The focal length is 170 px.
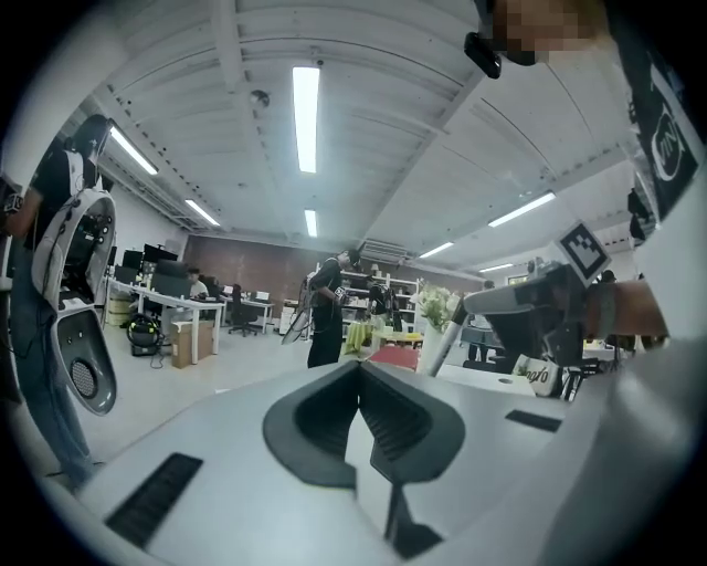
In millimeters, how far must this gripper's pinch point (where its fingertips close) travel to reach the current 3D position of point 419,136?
2326

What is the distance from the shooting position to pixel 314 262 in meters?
4.485

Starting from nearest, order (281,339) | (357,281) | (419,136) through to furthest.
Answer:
1. (419,136)
2. (281,339)
3. (357,281)

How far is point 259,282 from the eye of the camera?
412.3cm

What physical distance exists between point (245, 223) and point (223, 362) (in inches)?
150.70

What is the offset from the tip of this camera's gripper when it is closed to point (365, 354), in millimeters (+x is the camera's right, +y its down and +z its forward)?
(183, 1408, 3107)

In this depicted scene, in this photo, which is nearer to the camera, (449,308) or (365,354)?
(449,308)

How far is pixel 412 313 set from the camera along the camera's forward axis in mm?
4944

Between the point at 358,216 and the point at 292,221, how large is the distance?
1.725 metres

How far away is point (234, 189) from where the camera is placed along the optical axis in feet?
8.524

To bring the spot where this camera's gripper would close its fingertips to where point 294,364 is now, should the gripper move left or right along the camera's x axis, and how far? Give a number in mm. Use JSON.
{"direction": "left", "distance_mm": 941}

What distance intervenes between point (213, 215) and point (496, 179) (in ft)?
19.439

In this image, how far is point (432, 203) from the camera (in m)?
2.710

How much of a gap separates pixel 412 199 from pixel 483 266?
3.800 metres

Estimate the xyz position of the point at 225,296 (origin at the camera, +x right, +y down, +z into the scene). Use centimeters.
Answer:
(-323.6, 36.6, 355.0)

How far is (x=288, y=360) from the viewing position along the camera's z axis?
2397mm

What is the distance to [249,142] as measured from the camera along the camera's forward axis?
1480 mm

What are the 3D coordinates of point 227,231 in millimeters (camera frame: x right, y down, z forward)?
(-3747, -1477, 4055)

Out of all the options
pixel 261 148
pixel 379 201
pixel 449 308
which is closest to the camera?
pixel 449 308

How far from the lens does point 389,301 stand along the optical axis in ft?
9.797

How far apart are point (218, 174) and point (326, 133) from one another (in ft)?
7.036

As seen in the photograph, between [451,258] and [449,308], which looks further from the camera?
[451,258]

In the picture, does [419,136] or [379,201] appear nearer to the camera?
[419,136]

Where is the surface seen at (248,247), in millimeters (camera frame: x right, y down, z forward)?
(-3014, -985, 4158)

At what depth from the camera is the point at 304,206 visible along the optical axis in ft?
10.629

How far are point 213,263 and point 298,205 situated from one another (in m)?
3.081

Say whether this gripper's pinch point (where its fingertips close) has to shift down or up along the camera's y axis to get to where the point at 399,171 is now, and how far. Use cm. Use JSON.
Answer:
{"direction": "up", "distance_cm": 164.8}
